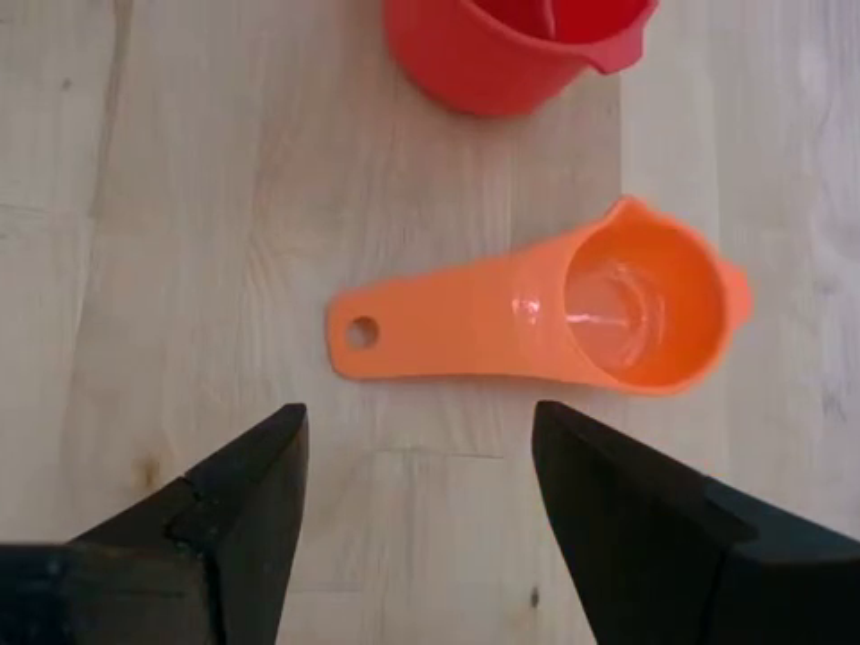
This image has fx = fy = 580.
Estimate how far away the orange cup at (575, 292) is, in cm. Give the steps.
True size ≈ 11.9 cm
Opposite edges: (383, 282), (749, 302)
Apparent size = √((749 − 383)² + (302 − 282)²) = 367 px
Distance from the camera = focal length × true size / apparent size = 580 × 11.9 / 367 = 18.8 cm
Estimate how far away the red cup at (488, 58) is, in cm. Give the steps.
True size ≈ 7.6 cm
Opposite edges: (396, 58), (638, 58)
Apparent size = 638 − 396 = 242 px
Distance from the camera = focal length × true size / apparent size = 580 × 7.6 / 242 = 18.2 cm
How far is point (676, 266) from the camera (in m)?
0.195
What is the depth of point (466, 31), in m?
0.167
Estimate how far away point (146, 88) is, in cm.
18.8
